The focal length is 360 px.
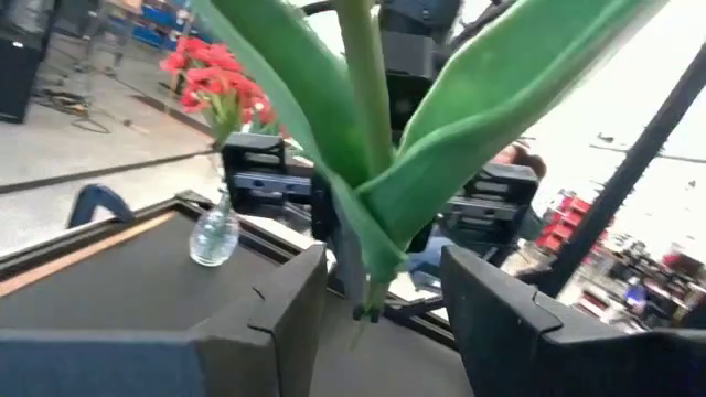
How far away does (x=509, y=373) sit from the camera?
0.07 meters

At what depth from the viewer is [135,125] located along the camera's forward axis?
372.5 cm

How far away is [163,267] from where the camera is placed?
21.32 inches

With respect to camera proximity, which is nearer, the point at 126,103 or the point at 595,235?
the point at 595,235

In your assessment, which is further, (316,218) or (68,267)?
(68,267)

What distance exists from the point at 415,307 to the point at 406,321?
0.110 feet

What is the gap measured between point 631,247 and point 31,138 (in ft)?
21.32

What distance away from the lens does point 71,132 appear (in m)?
2.87

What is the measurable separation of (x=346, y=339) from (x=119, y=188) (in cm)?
250.2

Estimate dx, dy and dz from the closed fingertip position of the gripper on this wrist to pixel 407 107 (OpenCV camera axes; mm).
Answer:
(19, -71, 88)

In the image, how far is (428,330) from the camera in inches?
27.95

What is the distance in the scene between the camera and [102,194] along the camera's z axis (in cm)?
56.8

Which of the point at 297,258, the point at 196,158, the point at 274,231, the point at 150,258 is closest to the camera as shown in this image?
the point at 297,258

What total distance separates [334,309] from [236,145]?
50.0 centimetres

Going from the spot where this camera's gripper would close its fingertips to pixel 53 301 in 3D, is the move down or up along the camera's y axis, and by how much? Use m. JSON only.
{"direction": "down", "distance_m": 0.094}

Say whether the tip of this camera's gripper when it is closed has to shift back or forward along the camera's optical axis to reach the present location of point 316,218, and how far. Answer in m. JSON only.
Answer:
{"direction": "forward", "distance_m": 0.097}

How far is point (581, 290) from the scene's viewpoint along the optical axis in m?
4.89

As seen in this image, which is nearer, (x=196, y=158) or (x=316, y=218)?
(x=316, y=218)

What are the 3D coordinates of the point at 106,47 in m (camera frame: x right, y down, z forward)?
(-3.280, -2.024, 4.657)

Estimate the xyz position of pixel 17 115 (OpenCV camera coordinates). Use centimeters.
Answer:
(-246.8, -62.9, 258.2)

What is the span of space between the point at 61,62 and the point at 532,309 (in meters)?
5.37

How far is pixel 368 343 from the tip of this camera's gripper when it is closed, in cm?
53.7

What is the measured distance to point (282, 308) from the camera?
0.07 metres

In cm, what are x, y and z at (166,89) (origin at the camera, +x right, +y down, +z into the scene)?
(-276.3, -162.9, 517.8)

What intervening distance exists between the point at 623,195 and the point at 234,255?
0.70 m

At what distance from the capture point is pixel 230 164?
21.1cm

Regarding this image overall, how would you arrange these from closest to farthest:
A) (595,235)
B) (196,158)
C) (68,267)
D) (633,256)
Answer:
(68,267) → (595,235) → (196,158) → (633,256)
